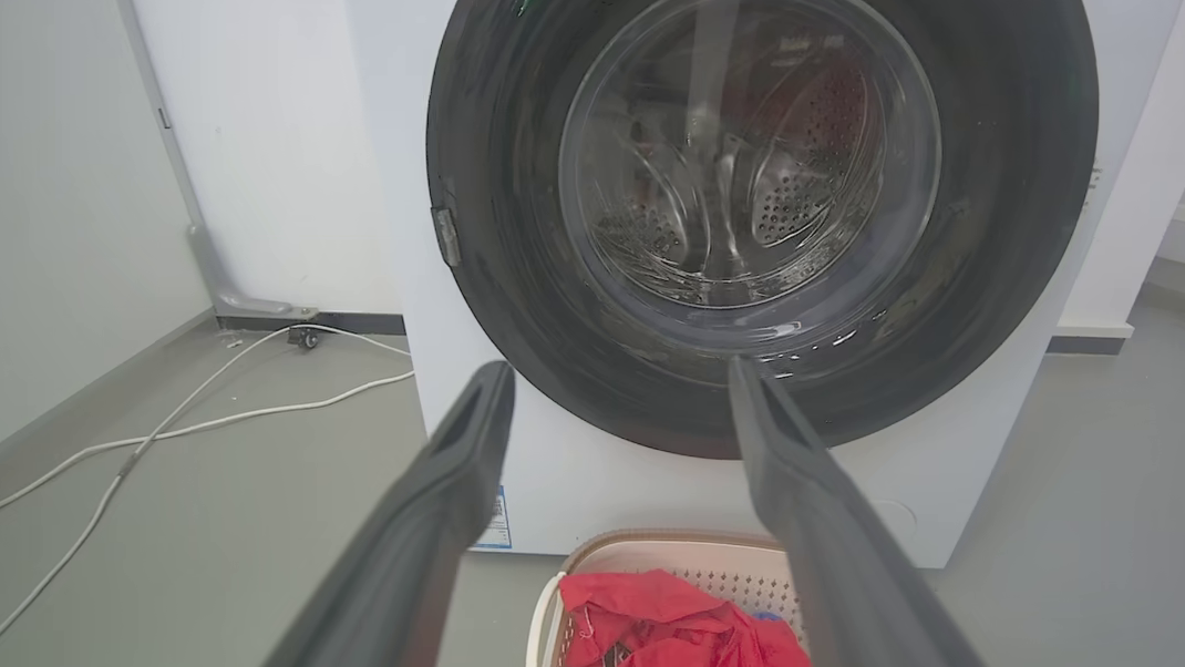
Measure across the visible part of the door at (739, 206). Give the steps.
Real size ≈ 49.2 cm
Edges: (431, 206), (1082, 206)
Size in the image = 1082 - 431 = 651 px
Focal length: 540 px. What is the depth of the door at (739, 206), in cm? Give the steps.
Depth = focal length · real size / size in the image = 540 · 49.2 / 651 = 40.8 cm
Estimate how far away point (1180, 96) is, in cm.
90.9
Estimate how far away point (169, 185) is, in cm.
101.0
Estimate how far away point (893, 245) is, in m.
0.48
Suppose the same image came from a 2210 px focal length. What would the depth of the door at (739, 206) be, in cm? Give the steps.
Depth = focal length · real size / size in the image = 2210 · 49.2 / 651 = 167.0 cm
